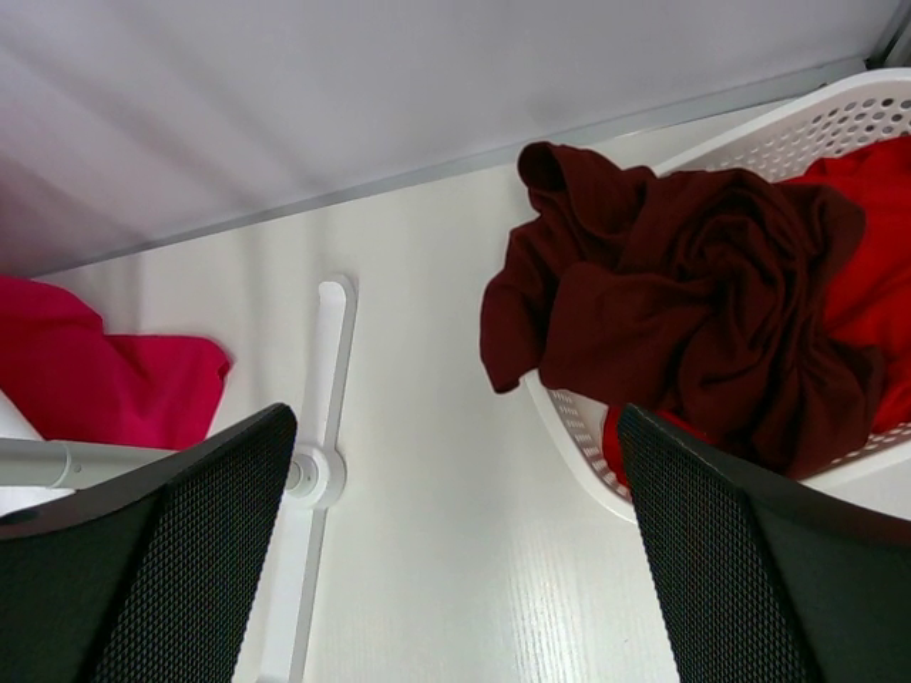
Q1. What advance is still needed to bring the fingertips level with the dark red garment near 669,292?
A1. around 6.4 inches

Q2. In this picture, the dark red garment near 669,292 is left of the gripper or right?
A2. right

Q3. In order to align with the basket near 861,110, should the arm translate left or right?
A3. right

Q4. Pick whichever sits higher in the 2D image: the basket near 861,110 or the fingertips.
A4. the basket near 861,110

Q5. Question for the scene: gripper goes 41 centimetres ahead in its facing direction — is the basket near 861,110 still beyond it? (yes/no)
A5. no

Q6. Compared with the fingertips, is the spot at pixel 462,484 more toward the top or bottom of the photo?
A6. bottom

